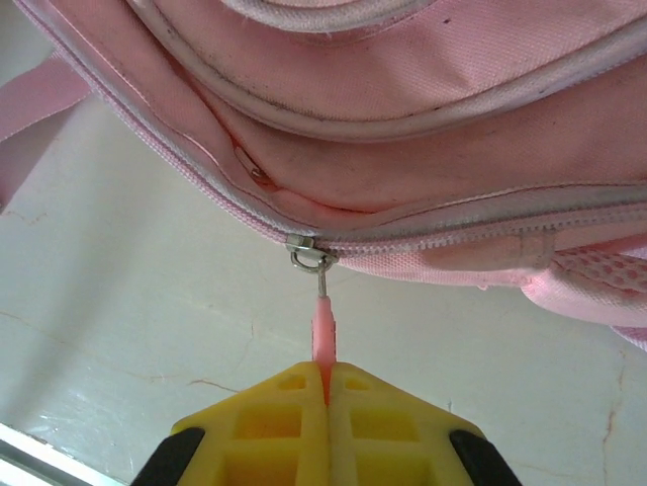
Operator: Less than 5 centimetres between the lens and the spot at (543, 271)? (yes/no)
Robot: No.
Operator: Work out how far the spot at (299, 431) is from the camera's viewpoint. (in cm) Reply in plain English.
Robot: Roughly 7.1 centimetres from the viewpoint.
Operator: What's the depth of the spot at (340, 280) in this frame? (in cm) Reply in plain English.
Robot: The camera is 16.6 centimetres from the spot at (340, 280).
